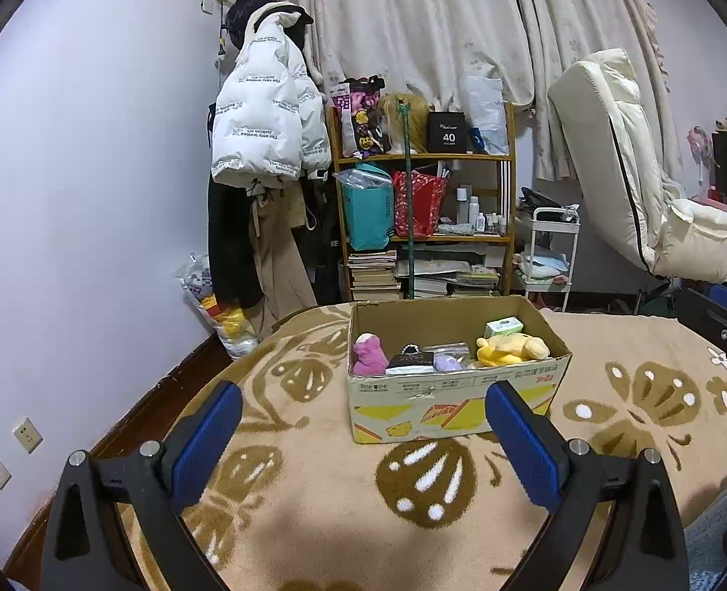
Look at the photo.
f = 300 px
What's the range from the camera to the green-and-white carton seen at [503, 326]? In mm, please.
379 mm

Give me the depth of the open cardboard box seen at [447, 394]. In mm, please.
279 mm

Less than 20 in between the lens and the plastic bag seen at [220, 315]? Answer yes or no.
no

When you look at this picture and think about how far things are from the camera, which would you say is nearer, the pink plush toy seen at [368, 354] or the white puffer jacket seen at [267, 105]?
the pink plush toy

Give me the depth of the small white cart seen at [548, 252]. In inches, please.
41.9 in

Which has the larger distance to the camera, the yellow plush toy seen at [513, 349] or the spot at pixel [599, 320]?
the spot at pixel [599, 320]

